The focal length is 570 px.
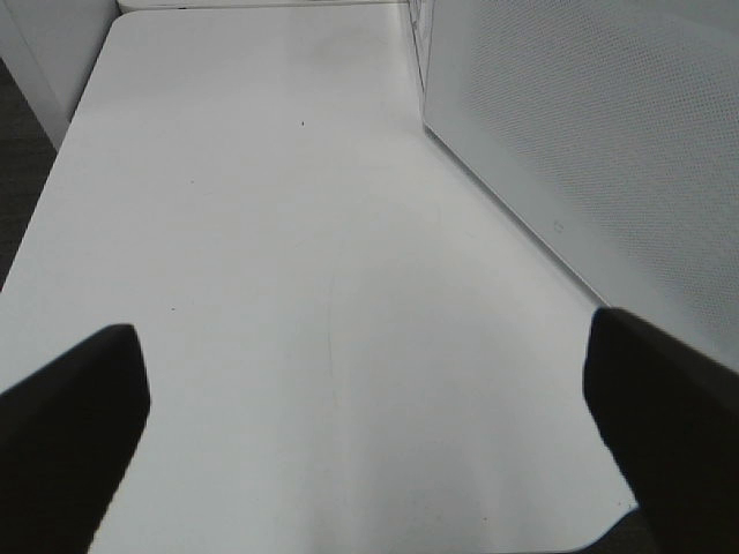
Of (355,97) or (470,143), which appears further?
(355,97)

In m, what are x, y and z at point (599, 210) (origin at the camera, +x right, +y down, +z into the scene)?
(0.153, -0.027, 0.378)

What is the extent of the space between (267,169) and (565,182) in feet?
0.853

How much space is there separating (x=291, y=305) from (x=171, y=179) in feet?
0.589

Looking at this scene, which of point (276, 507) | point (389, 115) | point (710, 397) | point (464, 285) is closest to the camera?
point (710, 397)

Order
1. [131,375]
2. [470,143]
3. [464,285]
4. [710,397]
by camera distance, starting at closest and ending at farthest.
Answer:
[710,397] → [131,375] → [464,285] → [470,143]

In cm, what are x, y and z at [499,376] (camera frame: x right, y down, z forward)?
(9.0, 8.5, 38.9)

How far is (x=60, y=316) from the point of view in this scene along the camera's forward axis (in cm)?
42.3

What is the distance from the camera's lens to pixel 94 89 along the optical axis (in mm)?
597

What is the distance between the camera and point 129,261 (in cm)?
45.5

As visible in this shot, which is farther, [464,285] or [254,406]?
[464,285]

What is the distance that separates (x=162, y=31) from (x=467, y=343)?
0.513 metres

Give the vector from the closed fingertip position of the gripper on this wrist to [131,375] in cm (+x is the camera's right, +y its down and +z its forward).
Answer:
(-4.7, -0.7, -0.6)

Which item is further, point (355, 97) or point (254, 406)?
point (355, 97)

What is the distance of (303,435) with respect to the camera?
1.199ft

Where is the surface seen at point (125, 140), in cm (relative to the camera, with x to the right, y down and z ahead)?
(-23.0, -10.6, 54.7)

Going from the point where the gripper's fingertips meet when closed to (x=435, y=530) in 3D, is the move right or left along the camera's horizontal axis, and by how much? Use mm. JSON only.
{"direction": "right", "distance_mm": 40}

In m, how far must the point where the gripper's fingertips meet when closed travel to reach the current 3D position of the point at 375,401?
0.267

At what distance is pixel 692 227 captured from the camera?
319 mm

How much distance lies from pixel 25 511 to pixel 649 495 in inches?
3.96

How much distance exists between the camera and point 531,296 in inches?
16.92

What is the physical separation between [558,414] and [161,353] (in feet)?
0.896

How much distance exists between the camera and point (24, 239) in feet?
1.550

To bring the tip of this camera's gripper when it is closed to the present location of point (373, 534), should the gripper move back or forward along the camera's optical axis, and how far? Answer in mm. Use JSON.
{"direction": "forward", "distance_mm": 208}

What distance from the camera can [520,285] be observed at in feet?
1.430

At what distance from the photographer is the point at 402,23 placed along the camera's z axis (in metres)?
0.666

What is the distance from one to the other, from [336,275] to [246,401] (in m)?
0.117
